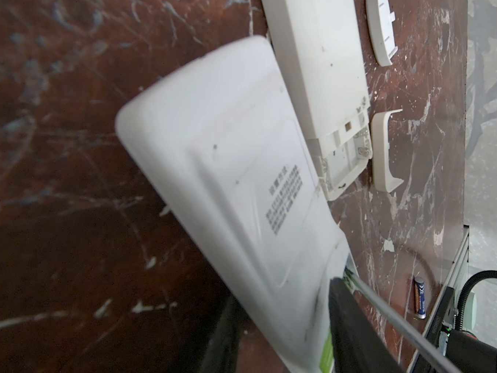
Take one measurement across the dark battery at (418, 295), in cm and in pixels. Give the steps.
Actual size ≈ 4.5 cm
Opposite edges: (418, 276), (420, 318)
Size in pixels = √((420 - 418)² + (318 - 276)²) = 42 px
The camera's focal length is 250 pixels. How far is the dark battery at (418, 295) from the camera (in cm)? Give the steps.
Distance from the camera = focal length × actual size / size in pixels = 250 × 4.5 / 42 = 26.8 cm
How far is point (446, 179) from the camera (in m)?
0.38
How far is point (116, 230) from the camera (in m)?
0.07
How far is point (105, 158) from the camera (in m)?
0.07
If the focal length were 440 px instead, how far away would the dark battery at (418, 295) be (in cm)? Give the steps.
Distance from the camera = focal length × actual size / size in pixels = 440 × 4.5 / 42 = 47.1 cm
